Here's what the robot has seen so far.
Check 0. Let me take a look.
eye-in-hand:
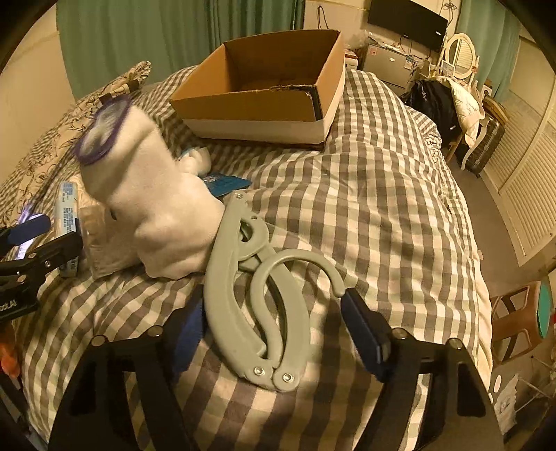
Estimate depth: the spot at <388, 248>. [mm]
144 mm.
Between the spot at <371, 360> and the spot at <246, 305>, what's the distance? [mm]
66 mm.
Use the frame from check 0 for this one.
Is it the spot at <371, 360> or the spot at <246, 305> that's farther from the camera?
The spot at <246, 305>.
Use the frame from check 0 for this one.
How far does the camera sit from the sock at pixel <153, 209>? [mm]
96 mm.
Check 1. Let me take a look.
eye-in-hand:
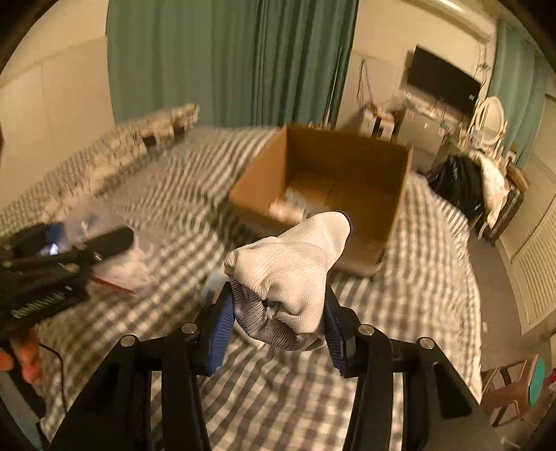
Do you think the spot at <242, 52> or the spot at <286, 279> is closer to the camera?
The spot at <286, 279>.
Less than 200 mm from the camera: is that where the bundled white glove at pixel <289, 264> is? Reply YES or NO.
YES.
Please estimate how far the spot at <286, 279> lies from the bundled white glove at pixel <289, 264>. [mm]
9 mm.
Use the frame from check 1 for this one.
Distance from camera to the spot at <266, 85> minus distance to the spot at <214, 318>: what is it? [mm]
1686 mm.
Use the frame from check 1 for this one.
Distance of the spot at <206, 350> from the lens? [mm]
64 mm.
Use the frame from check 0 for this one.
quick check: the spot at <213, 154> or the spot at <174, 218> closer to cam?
The spot at <174, 218>.
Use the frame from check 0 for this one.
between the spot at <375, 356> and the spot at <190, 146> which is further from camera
The spot at <190, 146>.
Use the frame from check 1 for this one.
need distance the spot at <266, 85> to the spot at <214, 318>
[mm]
2257 mm.
